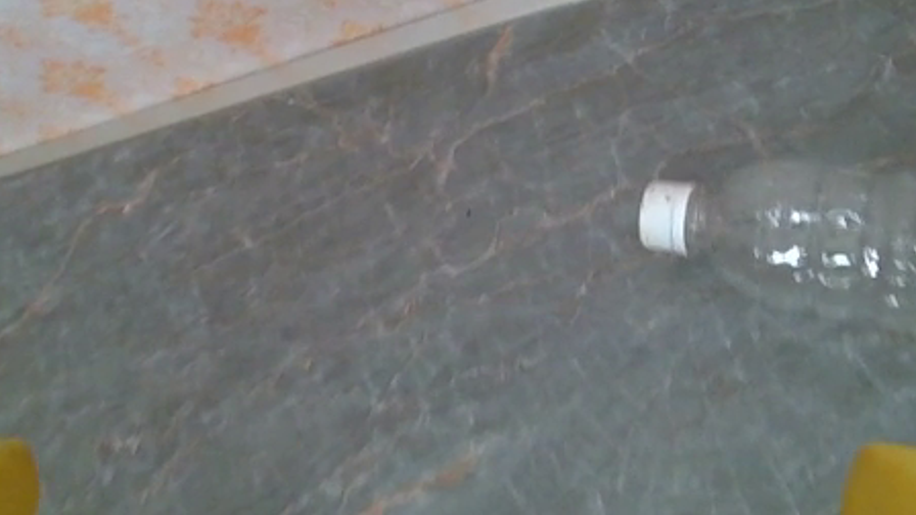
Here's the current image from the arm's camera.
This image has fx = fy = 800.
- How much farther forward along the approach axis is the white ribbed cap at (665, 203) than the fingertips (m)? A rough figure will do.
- 0.24 m
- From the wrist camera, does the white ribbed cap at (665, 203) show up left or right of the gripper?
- right
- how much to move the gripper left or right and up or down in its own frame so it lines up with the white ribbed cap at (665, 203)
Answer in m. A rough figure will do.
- right: 0.10 m and down: 0.09 m
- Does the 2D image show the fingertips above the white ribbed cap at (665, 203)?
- no
